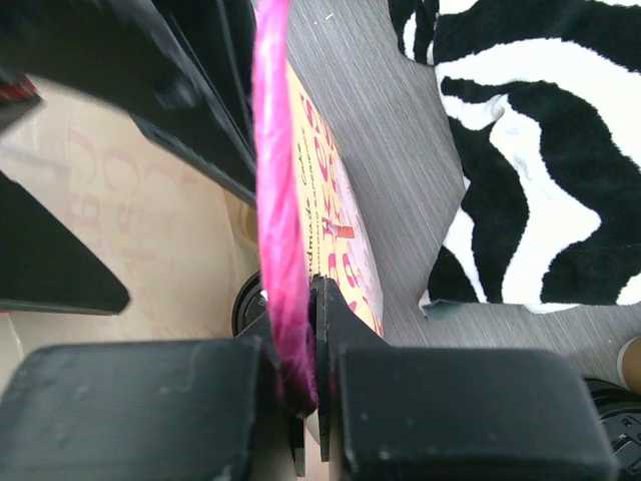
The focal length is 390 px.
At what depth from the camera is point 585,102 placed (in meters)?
0.257

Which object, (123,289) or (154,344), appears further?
(123,289)

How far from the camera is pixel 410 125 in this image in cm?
41.2

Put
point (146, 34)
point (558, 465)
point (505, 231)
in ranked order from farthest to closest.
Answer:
point (505, 231) → point (146, 34) → point (558, 465)

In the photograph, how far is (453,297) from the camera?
347 millimetres

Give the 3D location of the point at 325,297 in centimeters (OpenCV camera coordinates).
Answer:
(0.1, 1.7, 11.7)

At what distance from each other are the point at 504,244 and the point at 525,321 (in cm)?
8.8

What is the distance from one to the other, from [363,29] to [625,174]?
1.019 ft

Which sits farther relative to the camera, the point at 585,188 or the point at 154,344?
the point at 585,188

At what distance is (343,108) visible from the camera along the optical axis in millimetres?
426

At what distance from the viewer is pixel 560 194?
11.17 inches

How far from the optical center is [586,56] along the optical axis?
9.96 inches

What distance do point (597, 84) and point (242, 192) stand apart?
0.847ft

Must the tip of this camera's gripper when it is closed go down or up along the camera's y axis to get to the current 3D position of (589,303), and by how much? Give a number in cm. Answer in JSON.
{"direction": "down", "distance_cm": 2.9}

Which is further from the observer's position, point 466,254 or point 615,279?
point 466,254

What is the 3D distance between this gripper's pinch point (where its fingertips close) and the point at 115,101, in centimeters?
9.5

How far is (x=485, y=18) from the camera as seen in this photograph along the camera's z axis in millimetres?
298

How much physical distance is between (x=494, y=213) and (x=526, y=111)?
0.284ft

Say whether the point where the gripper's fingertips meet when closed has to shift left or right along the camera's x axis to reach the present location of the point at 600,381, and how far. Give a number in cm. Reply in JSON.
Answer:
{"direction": "right", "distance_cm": 2.7}

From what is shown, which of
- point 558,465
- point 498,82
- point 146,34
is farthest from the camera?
point 498,82

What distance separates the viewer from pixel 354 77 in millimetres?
431

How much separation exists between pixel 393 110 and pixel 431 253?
0.517 ft

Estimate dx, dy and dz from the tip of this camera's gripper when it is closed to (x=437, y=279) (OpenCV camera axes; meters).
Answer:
(0.108, 0.018, 0.208)

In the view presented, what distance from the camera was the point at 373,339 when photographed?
0.287 ft

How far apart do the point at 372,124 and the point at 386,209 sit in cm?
9.5

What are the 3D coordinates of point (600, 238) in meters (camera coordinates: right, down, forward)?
(0.196, -0.001, 0.273)

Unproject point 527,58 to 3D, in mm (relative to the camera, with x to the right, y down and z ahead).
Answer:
(145, -128, 274)
